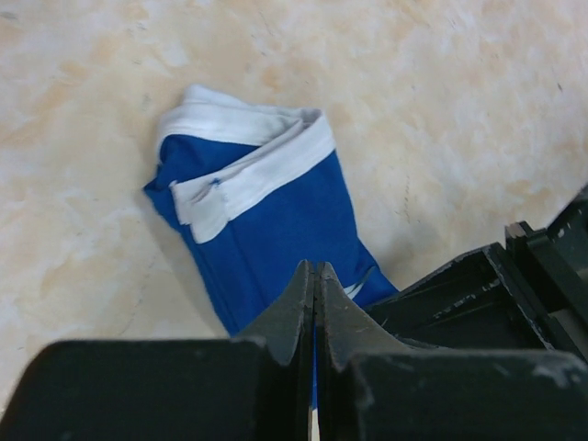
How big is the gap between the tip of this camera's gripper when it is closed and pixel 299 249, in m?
0.07

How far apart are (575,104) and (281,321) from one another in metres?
0.38

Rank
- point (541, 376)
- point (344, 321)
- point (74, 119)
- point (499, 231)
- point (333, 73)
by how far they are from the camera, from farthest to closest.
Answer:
point (499, 231) > point (333, 73) > point (74, 119) > point (344, 321) > point (541, 376)

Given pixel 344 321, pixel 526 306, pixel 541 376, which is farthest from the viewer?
pixel 526 306

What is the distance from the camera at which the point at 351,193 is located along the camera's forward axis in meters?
0.25

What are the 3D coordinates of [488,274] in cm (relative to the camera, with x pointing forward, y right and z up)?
(20.1, 10.1, -2.8)

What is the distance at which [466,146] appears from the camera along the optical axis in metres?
0.29

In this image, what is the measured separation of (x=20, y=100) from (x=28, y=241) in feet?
0.22

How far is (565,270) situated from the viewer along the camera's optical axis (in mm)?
169

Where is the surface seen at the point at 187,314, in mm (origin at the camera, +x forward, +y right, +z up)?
(213, -56, -50)

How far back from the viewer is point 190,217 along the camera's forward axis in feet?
0.65

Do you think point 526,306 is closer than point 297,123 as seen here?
Yes

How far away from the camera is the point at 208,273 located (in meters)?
0.21

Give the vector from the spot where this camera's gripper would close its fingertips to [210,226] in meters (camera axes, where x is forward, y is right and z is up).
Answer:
(0.053, -0.050, 0.016)

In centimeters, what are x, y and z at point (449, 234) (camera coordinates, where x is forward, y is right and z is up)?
(27.9, 11.2, -1.0)

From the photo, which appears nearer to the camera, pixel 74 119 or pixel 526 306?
pixel 526 306

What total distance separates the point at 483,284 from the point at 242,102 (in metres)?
0.16

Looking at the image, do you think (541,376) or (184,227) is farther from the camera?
(184,227)

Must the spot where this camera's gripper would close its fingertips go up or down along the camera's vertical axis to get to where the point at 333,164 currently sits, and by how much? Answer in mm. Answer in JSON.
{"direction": "up", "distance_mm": 51}

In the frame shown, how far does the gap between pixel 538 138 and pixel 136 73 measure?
305 millimetres

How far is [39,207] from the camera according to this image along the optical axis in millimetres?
193

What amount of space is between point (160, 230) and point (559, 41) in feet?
1.20

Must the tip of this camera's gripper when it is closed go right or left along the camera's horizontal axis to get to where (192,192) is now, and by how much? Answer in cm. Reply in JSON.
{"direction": "left", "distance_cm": 5.8}

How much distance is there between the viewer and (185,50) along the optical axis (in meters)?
0.22

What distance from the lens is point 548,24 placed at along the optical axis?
33.0 centimetres

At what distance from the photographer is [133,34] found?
21.2cm

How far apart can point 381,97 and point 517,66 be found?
0.460ft
